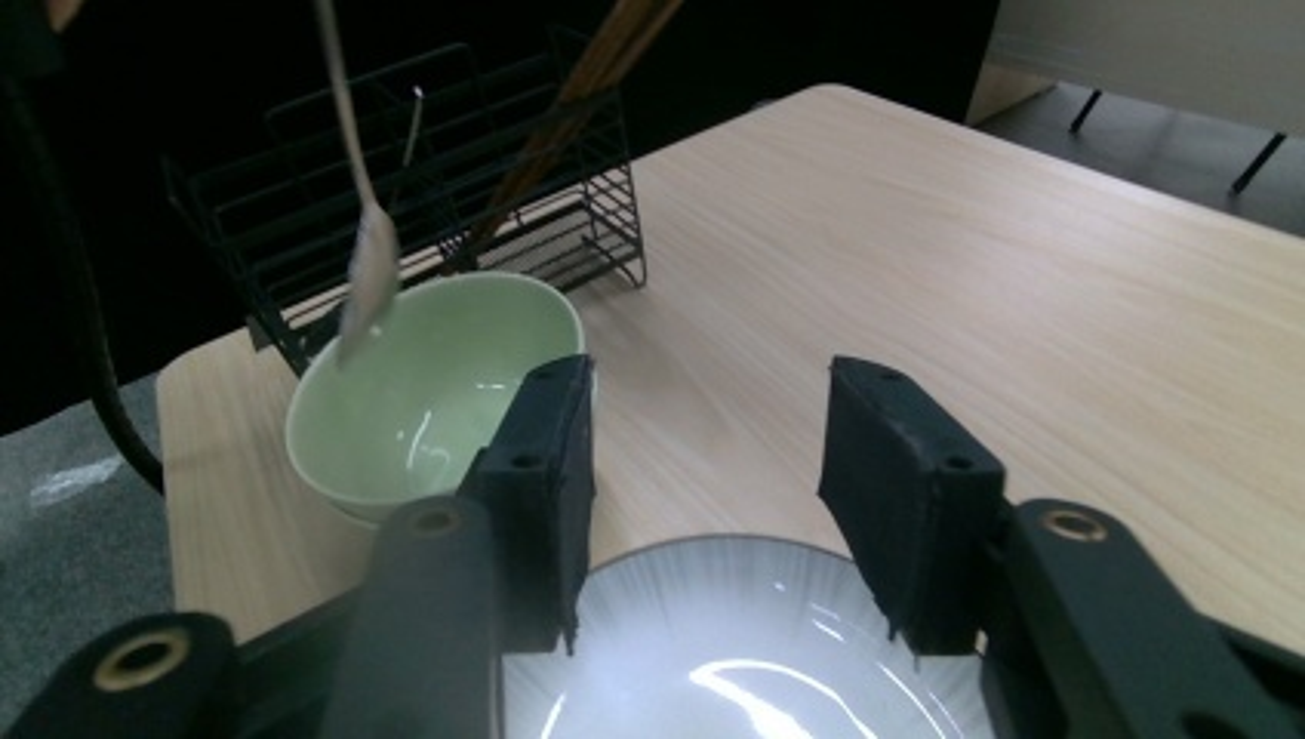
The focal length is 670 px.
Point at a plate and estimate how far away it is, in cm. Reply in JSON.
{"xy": [737, 648], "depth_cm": 23.9}
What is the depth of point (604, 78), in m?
0.325
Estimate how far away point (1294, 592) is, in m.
0.242
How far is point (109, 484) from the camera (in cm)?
127.4
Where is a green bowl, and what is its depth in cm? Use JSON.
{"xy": [395, 414], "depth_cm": 31.1}
